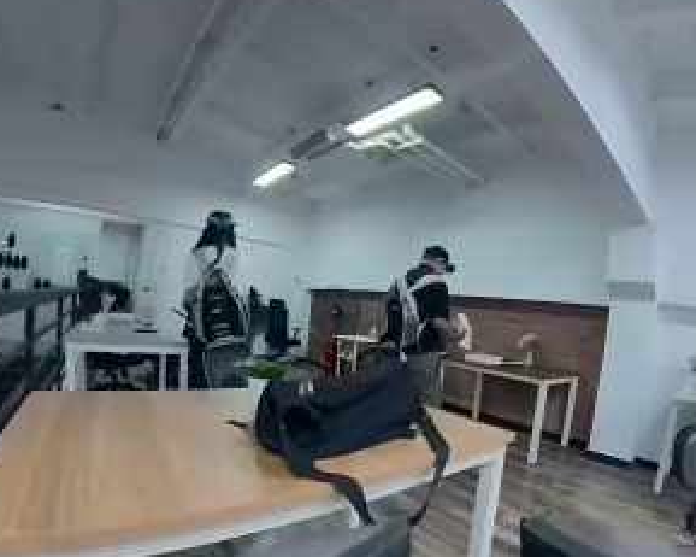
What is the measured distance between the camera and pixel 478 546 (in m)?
0.86

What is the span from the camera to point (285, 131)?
5188 mm

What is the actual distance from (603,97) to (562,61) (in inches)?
21.20

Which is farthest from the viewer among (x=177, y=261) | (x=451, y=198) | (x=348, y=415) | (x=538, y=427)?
(x=177, y=261)

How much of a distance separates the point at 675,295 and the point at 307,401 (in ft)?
9.87

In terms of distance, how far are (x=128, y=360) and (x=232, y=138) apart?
3591mm

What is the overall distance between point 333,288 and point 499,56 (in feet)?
16.30

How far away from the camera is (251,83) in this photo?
4.20 m

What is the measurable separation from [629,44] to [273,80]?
3473 millimetres

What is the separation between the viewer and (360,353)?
4822 millimetres

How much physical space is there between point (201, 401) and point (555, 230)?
3.36 meters

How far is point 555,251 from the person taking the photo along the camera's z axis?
3.18m

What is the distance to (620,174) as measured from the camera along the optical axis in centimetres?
180.0

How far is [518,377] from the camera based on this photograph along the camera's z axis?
8.539 feet

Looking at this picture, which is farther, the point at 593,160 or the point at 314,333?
the point at 314,333

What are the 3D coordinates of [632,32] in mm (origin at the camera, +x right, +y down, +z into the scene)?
(1770, -1845, 1853)

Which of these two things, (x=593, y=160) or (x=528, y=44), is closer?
(x=528, y=44)

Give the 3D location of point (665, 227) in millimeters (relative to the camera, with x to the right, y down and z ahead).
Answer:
(2528, -547, 2271)

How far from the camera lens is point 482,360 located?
10.469ft

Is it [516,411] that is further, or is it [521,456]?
[516,411]

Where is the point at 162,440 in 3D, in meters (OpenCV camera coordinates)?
(-0.416, 0.324, 0.743)

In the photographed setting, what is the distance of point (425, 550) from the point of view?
1331 millimetres

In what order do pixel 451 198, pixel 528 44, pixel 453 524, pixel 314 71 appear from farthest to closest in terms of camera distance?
pixel 451 198, pixel 314 71, pixel 453 524, pixel 528 44
